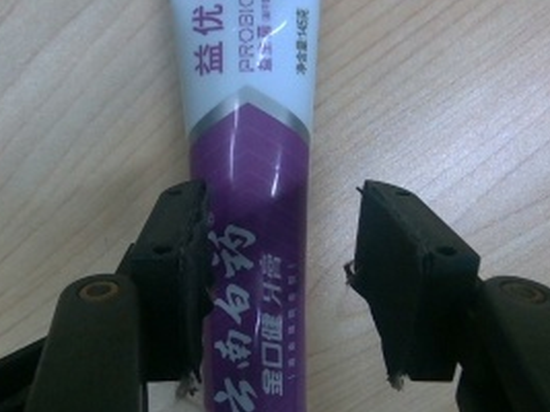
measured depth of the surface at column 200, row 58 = 11.3cm
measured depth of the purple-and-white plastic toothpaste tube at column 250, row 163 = 11.2cm
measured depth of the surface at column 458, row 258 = 7.2cm
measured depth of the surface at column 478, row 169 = 14.2cm
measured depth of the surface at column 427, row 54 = 13.6cm
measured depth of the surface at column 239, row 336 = 11.3cm
